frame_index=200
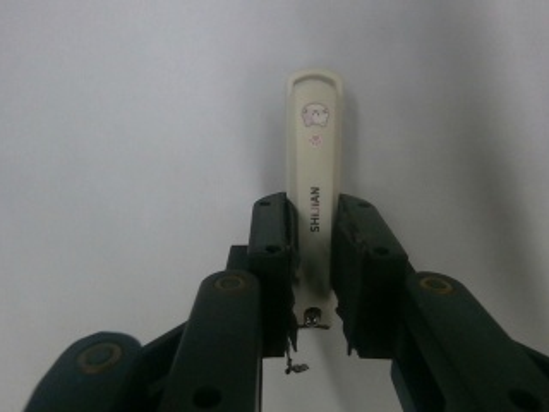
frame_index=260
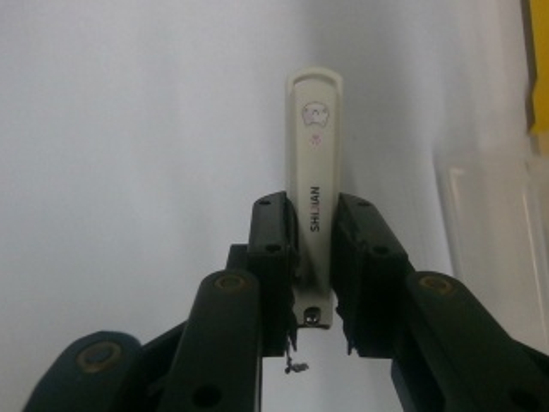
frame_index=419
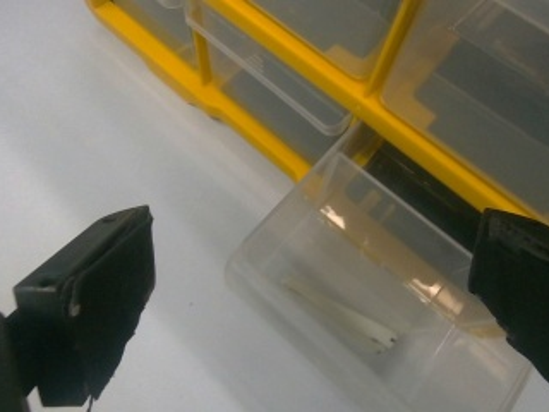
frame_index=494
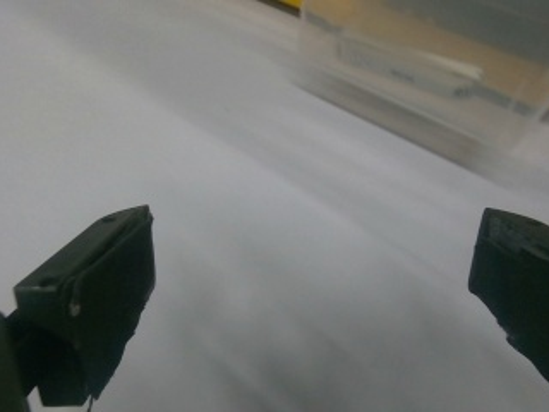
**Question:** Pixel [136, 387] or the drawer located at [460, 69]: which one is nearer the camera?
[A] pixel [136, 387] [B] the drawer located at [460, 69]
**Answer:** A

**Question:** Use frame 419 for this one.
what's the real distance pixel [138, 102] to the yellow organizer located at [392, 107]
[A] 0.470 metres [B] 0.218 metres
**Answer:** B

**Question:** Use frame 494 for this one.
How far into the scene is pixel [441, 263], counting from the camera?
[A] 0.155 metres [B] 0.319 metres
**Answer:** A

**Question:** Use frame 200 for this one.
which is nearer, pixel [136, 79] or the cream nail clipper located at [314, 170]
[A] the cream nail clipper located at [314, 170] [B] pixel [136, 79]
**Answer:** A

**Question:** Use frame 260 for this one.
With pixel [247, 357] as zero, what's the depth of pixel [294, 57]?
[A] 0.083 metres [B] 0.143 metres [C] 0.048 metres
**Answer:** B

